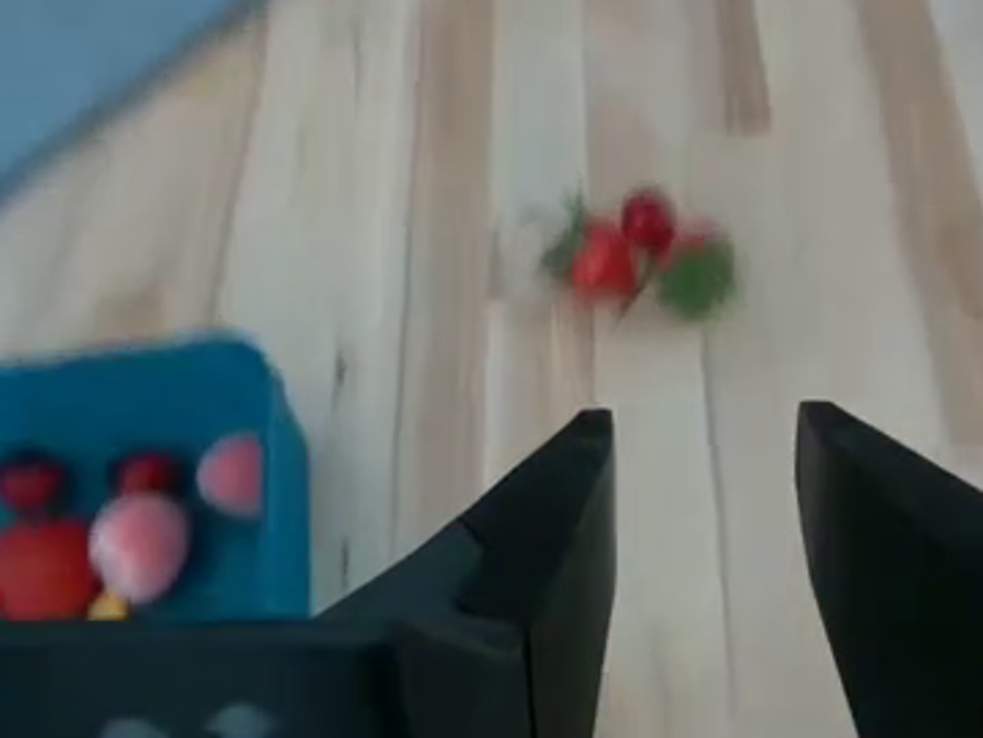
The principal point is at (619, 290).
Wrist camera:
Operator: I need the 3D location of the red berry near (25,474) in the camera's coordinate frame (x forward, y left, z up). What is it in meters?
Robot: [0.313, 0.213, -0.066]
